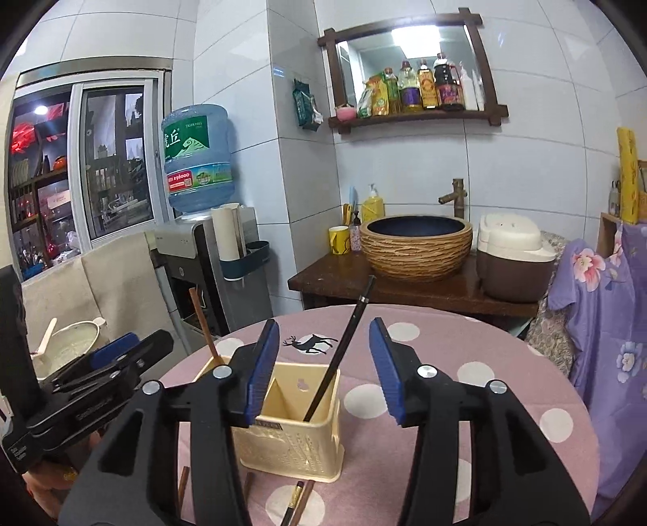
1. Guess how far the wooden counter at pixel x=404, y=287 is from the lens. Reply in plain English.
I'd estimate 26.8 in.
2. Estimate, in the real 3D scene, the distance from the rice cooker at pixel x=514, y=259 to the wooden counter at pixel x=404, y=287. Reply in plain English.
It comes to 12.6 in.
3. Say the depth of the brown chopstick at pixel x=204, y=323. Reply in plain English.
That's 9.4 in.
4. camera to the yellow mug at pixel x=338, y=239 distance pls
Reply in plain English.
Somewhere near 40.1 in.
